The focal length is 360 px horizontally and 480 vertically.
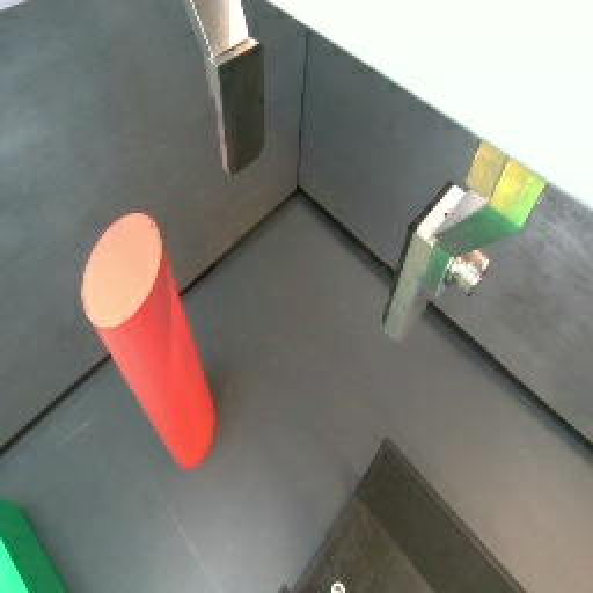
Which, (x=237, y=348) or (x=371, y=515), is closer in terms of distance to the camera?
(x=371, y=515)

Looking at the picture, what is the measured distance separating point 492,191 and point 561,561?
0.258 meters

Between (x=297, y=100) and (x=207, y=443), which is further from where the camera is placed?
(x=297, y=100)

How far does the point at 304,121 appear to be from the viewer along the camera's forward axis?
16.11 inches

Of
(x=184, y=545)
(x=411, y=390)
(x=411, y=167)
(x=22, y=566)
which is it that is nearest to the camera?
(x=22, y=566)

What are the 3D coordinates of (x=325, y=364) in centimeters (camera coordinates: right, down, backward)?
(3.1, 4.3, -31.8)

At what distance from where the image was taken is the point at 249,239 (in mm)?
385

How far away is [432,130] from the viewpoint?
0.336 m

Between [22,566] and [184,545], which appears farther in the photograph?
[184,545]

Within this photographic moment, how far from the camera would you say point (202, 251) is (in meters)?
0.355

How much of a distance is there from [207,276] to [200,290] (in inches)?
0.56

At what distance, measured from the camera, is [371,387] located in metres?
0.307

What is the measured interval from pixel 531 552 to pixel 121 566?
0.934 ft

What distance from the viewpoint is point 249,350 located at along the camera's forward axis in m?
0.325

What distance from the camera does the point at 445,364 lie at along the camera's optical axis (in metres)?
0.316

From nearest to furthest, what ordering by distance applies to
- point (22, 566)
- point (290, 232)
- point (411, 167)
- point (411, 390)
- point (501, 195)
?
point (501, 195), point (22, 566), point (411, 390), point (411, 167), point (290, 232)

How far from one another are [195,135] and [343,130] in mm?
153

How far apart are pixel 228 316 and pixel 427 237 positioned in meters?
0.254

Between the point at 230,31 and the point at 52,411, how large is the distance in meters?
0.281

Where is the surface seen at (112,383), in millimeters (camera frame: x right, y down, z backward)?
(-153, 55, -311)

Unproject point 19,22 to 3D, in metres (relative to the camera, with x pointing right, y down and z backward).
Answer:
(-0.205, -0.158, -0.274)

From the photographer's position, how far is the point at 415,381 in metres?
0.310

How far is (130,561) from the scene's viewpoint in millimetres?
250
